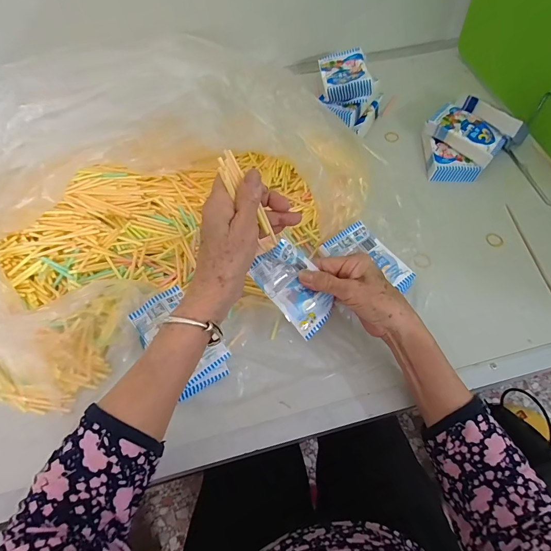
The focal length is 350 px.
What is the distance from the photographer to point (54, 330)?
398 mm

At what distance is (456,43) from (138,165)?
1.990ft

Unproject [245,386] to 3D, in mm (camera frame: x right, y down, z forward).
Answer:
(-33, 124, 390)

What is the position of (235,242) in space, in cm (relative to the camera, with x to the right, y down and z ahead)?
(-3.2, -2.7, 29.3)

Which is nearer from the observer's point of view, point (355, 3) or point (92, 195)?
point (92, 195)

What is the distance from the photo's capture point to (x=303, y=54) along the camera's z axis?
751 millimetres

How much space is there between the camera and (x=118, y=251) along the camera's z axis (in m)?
0.452

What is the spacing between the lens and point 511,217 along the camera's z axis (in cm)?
46.9

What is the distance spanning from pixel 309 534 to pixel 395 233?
37.7cm

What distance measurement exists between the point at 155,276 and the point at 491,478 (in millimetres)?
411

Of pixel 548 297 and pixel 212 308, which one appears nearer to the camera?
pixel 212 308

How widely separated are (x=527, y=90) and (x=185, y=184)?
55.6 centimetres

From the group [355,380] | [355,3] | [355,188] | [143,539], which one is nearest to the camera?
[355,380]

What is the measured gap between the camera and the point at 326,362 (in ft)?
1.298

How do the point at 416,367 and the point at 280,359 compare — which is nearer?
the point at 416,367

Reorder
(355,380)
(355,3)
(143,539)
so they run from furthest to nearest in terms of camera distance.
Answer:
(143,539) → (355,3) → (355,380)

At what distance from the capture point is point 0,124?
1.251ft

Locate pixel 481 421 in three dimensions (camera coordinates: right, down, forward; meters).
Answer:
(0.189, 0.134, 0.304)

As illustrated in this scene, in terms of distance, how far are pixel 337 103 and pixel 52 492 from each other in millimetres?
555

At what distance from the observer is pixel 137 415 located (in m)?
0.265

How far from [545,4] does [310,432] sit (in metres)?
0.631

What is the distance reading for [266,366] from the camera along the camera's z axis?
1.306 ft

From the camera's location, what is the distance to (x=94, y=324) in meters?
0.413
